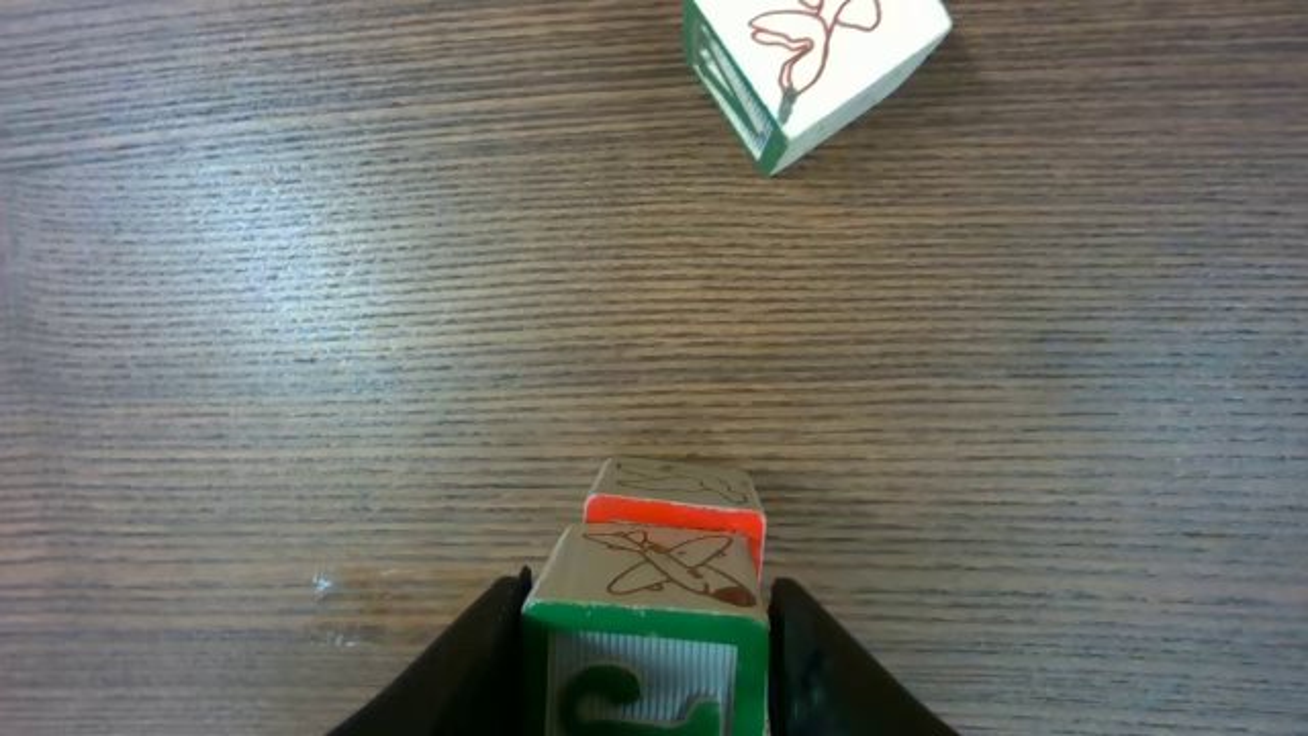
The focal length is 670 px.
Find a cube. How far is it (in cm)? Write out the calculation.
Location: (642, 610)
Endpoints: (524, 629), (767, 629)
Size in pixels = 767 - 524 = 243 px
Actual size ≈ 2.8 cm
Depth = focal length * actual size / size in pixels = 670 * 2.8 / 243 = 7.7 cm
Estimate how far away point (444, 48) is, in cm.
13.6
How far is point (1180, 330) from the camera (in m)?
0.13
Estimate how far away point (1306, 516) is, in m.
0.13
